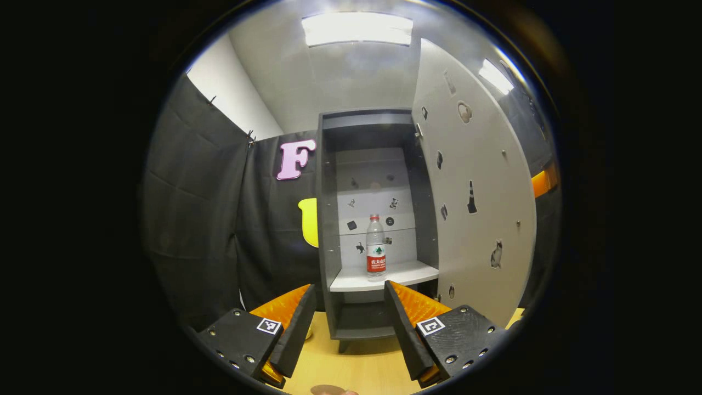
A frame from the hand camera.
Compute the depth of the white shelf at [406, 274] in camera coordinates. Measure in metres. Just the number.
0.524
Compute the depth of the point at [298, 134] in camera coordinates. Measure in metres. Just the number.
1.299
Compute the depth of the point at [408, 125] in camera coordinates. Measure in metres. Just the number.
0.594
